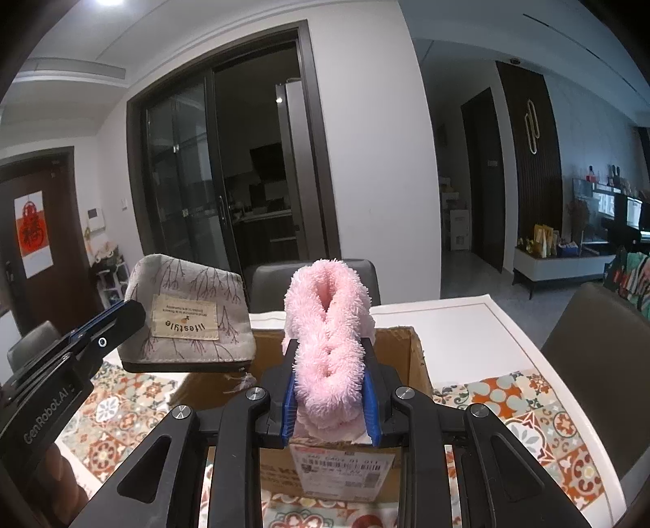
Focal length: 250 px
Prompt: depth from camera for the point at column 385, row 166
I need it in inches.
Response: 47.9 in

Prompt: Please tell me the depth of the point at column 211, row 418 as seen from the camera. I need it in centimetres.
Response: 6.8 cm

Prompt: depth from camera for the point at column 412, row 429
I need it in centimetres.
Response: 6.1 cm

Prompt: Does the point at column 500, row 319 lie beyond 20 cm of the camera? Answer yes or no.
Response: yes

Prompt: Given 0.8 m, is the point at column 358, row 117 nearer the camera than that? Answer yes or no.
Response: no

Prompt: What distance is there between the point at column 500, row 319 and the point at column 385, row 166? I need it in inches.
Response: 40.4 in

